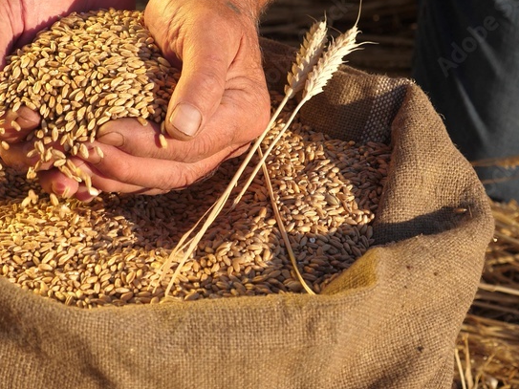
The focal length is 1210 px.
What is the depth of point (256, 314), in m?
0.661
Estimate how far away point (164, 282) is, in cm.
71.5
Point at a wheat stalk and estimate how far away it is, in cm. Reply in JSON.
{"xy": [294, 83], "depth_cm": 78.4}
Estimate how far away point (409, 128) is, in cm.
77.9
